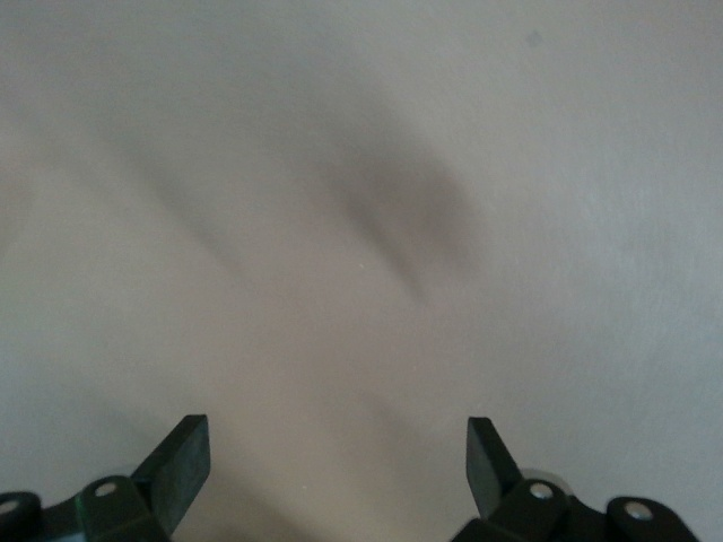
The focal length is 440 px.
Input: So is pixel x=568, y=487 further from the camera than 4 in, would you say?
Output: Yes.
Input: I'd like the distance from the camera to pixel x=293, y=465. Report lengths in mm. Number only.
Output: 282
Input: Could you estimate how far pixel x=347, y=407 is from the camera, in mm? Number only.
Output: 254
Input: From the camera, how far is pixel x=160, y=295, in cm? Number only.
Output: 25.5
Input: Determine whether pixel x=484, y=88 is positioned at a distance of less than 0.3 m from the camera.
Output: Yes.
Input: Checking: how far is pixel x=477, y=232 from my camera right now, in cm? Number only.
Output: 19.9
